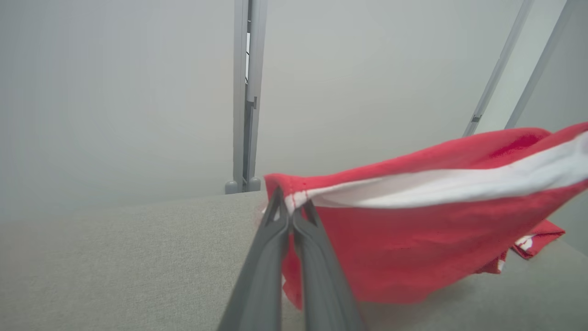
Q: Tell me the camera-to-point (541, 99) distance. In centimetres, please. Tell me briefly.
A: Approximately 88.5 centimetres.
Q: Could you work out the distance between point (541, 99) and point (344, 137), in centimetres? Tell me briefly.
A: About 87.1 centimetres.
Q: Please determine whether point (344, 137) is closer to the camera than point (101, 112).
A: no
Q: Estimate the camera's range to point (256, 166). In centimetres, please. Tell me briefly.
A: Around 73.0 centimetres.
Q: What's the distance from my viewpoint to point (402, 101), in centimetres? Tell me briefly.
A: It's 80.9 centimetres away.
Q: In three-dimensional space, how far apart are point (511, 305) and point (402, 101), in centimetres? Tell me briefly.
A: About 69.6 centimetres.
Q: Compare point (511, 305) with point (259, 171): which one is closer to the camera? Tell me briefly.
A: Point (511, 305) is nearer.
